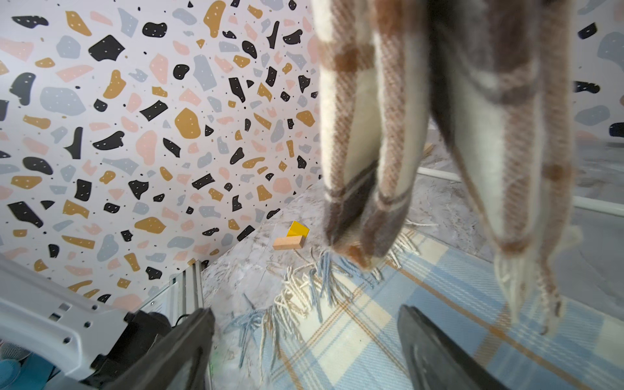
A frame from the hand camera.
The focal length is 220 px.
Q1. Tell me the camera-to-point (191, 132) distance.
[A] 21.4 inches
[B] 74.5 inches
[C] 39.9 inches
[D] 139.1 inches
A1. [A] 21.4 inches

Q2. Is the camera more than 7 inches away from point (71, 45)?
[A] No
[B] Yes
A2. [B] Yes

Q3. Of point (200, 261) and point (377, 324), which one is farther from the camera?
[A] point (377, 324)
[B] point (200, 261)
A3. [B] point (200, 261)

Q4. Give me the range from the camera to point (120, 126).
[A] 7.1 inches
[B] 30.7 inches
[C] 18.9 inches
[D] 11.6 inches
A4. [C] 18.9 inches

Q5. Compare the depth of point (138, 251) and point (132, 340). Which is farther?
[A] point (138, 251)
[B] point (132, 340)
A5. [A] point (138, 251)

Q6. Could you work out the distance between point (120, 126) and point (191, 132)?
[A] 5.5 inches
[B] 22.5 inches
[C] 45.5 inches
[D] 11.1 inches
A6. [A] 5.5 inches

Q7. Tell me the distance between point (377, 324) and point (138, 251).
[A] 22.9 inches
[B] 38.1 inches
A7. [A] 22.9 inches

